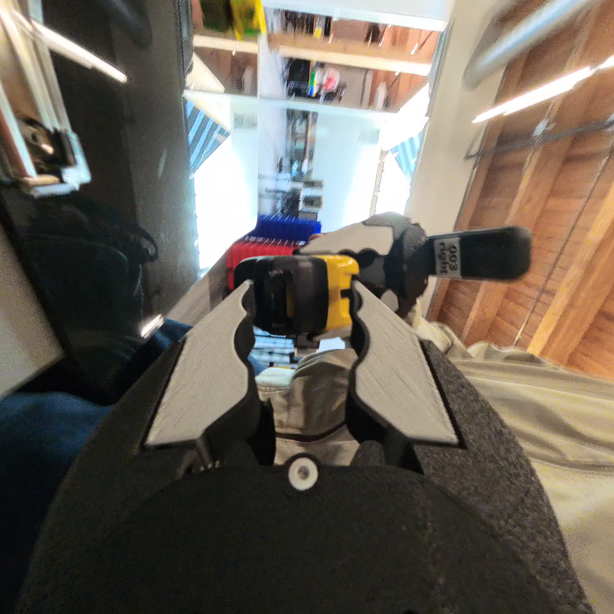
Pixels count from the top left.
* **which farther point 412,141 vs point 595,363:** Point 412,141.
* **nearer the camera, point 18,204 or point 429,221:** Point 18,204.
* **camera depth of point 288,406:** 0.27 meters.
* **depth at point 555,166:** 2.62 meters.
